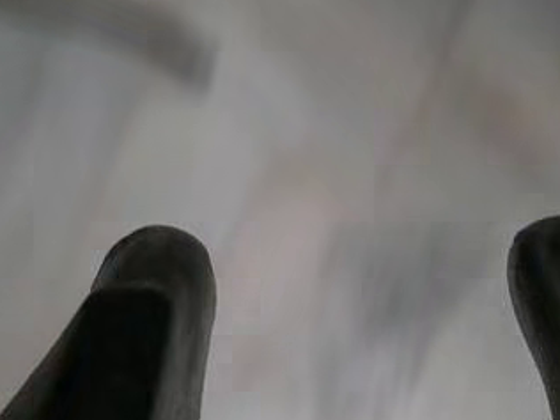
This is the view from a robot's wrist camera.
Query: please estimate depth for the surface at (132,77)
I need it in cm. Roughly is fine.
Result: About 79 centimeters from the camera.
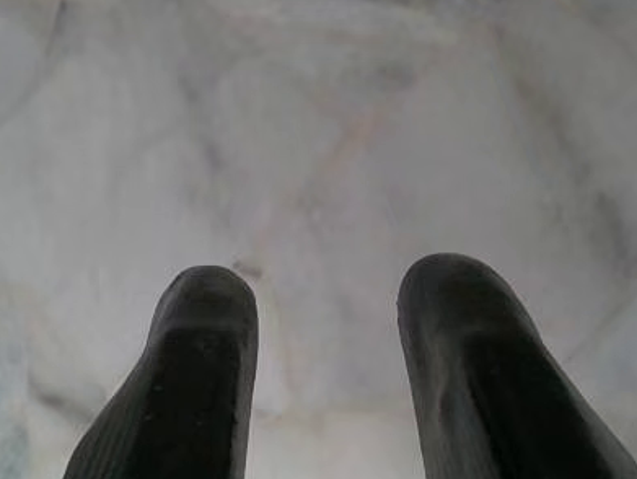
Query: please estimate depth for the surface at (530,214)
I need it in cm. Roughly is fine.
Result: About 69 centimeters from the camera.
